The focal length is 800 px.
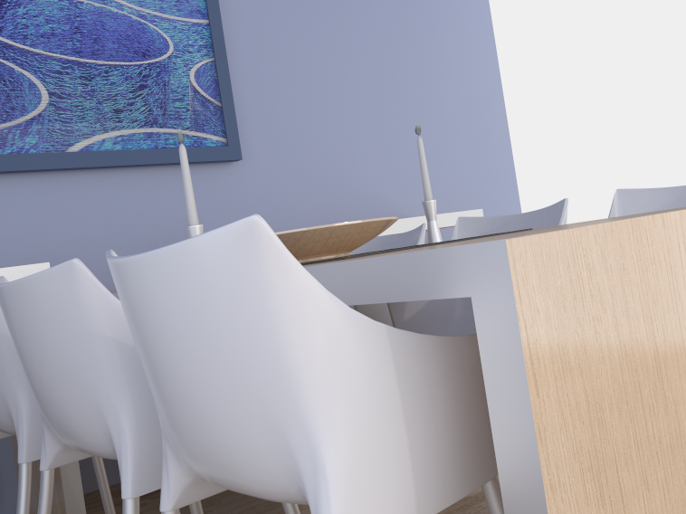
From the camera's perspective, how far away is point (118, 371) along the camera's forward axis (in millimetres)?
1420

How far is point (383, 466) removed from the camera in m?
1.02

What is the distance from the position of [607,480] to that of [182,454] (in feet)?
1.99

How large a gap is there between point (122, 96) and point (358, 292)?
87.8 inches

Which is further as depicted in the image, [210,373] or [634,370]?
[634,370]

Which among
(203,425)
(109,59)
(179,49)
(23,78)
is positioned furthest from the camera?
(179,49)

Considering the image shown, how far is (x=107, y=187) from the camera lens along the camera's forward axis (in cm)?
312

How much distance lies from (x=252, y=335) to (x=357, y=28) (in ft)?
10.8

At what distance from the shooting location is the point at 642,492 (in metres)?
1.10

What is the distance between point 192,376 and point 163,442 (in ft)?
0.94

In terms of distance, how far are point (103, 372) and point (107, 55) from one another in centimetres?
200

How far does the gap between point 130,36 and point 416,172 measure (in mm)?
1663

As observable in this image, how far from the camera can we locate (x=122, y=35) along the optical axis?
10.3 ft

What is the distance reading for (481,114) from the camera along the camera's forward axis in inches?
180

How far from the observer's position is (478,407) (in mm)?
1145

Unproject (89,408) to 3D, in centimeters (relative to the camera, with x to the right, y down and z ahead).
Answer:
(-46, 27, 146)

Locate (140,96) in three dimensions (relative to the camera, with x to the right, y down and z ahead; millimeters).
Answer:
(-801, -637, 3167)

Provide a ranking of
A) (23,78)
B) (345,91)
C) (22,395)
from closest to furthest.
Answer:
(22,395), (23,78), (345,91)

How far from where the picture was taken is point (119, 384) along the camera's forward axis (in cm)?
142

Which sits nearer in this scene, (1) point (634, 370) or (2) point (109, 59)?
(1) point (634, 370)

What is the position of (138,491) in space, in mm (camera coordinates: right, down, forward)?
(-358, 410, 1408)

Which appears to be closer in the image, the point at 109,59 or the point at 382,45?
the point at 109,59

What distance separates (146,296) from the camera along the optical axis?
1071mm
